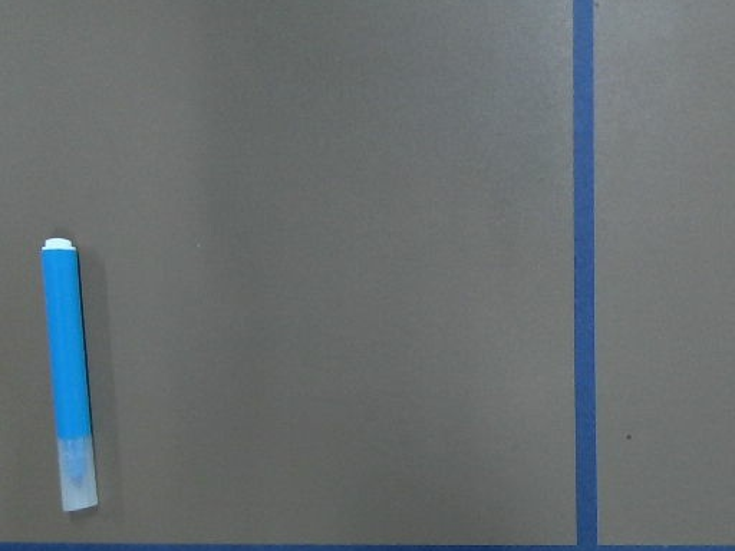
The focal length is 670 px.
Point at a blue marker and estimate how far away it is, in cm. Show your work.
Pixel: (59, 254)
Edges: (58, 238), (79, 508)
Apparent size = √((79 - 58)² + (508 - 238)²) = 271 px
Actual size ≈ 13.4 cm
Distance = focal length × actual size / apparent size = 670 × 13.4 / 271 = 33.1 cm
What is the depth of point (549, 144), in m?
0.33
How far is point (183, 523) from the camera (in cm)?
33.1
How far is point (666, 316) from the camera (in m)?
0.33
